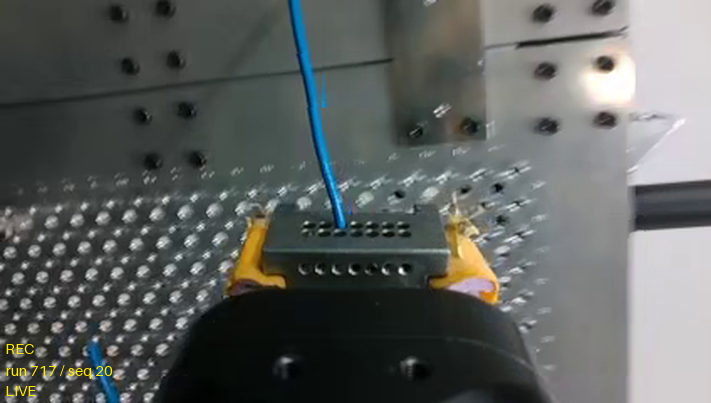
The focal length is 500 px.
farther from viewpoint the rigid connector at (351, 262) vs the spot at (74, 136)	spot at (74, 136)
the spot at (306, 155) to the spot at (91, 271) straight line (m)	0.179
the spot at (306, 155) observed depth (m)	0.312
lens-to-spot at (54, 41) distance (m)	0.317
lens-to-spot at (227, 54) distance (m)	0.303
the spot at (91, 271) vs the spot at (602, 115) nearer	spot at (602, 115)
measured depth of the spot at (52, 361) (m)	0.382
